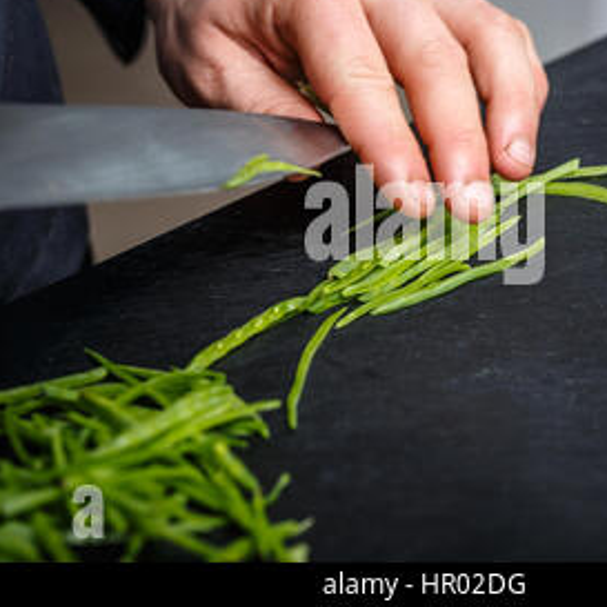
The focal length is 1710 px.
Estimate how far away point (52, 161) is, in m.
0.521
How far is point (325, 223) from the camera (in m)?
0.615
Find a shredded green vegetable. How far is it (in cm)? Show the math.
Pixel: (305, 367)
Opposite edges: (290, 428), (341, 310)
Size in pixels = sqrt((341 - 290)^2 + (428 - 310)^2) = 129 px
True size: about 4.0 cm
Depth = focal length * true size / size in pixels = 1710 * 4.0 / 129 = 53.0 cm
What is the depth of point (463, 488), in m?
0.508
